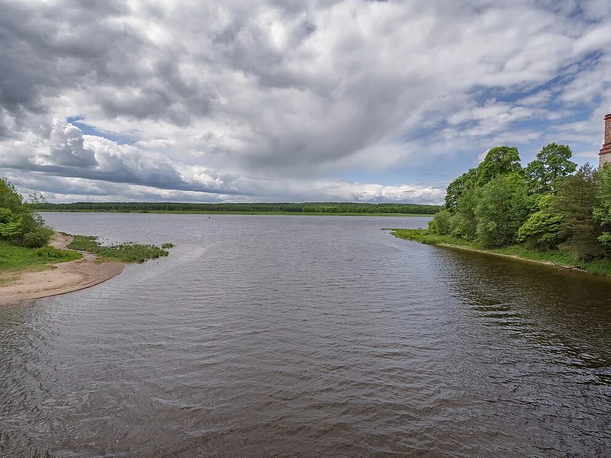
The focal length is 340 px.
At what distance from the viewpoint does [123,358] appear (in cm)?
1479

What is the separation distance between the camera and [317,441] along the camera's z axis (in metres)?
9.86

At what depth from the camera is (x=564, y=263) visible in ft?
126

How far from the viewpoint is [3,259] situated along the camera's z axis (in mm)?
32782

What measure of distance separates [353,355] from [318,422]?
5269mm

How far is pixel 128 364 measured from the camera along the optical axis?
14224mm

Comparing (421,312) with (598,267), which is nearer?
(421,312)

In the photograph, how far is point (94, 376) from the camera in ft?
43.3

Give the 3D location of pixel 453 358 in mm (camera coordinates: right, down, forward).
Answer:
(6693, 5852, 15635)

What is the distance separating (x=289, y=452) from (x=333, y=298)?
16.7 meters

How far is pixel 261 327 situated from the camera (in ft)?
62.5

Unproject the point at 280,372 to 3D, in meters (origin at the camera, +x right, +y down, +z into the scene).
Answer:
(-1.02, 5.79, 13.83)

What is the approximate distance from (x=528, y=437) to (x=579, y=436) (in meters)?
1.58

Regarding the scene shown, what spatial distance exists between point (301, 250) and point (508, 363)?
41202mm

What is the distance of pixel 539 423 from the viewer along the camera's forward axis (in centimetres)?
1104

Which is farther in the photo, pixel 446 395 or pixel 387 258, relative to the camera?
pixel 387 258

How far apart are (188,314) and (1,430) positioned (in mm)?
11278

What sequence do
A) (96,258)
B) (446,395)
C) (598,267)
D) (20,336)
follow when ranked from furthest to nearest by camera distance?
(96,258) → (598,267) → (20,336) → (446,395)

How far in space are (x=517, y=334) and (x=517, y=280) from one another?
52.5 feet

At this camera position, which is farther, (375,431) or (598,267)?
(598,267)

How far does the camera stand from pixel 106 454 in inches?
360

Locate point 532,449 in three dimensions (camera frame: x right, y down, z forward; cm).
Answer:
(646, 626, 989)

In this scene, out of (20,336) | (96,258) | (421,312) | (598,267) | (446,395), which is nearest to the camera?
(446,395)
